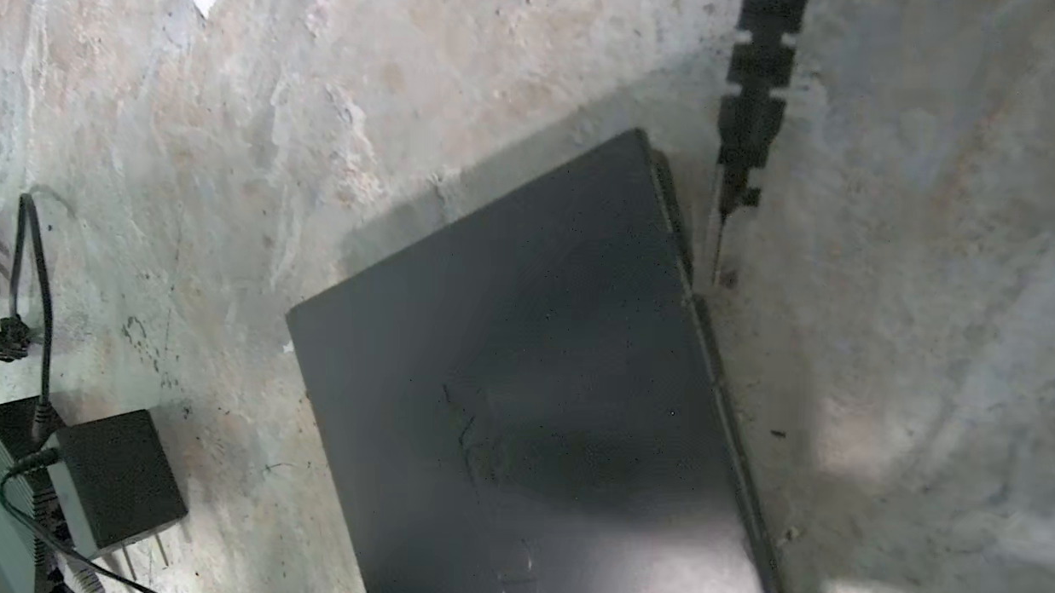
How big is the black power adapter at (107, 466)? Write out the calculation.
True size: about 5.1 cm
Edges: (91, 422), (136, 539)
Size in pixels = sqrt((136 - 91)^2 + (539 - 422)^2) = 125 px
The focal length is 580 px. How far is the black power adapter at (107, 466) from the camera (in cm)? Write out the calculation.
Distance from the camera = focal length * true size / size in pixels = 580 * 5.1 / 125 = 23.7 cm
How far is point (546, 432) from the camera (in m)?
0.116
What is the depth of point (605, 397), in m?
0.107
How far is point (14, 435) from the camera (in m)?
0.290
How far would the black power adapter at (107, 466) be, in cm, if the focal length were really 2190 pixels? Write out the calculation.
Distance from the camera = focal length * true size / size in pixels = 2190 * 5.1 / 125 = 89.4 cm
